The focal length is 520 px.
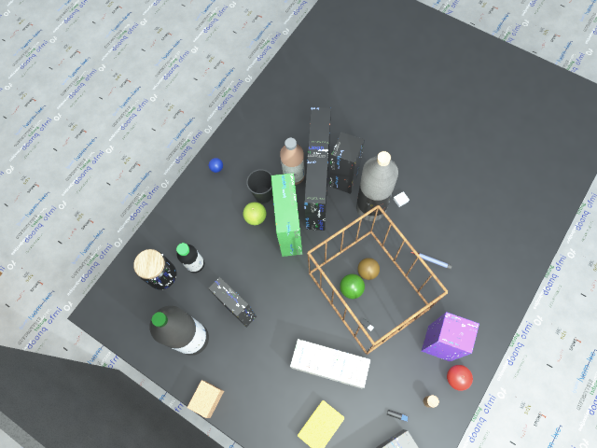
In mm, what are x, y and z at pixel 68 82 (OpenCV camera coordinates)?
(-1081, -665, 2424)

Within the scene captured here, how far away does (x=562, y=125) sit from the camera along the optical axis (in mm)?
1560

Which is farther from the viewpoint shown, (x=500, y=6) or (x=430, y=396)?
(x=500, y=6)

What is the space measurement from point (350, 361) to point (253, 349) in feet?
0.866

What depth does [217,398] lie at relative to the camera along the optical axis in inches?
50.92

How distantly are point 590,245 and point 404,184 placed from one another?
103.7 cm

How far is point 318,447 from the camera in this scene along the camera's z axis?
124.7 centimetres

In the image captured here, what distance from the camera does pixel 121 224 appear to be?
7.114 ft

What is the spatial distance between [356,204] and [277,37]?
132.3 centimetres

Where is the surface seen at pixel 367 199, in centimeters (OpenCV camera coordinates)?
(17.9, -6.5, 134.8)

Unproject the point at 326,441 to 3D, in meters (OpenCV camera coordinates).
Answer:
(0.069, 0.527, 1.251)

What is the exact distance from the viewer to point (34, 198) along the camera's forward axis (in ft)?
7.301

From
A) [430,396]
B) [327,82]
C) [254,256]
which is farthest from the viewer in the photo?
[327,82]

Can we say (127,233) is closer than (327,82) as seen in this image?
No

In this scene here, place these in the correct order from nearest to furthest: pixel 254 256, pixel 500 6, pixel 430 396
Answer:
pixel 430 396, pixel 254 256, pixel 500 6

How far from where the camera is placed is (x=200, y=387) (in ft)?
4.218

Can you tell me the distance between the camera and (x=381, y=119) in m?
1.591

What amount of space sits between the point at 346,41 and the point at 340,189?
1.754ft

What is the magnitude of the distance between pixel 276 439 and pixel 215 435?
0.673m

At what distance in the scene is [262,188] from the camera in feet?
4.995

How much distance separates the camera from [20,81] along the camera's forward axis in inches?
95.91

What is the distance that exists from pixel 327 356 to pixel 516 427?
0.983 m
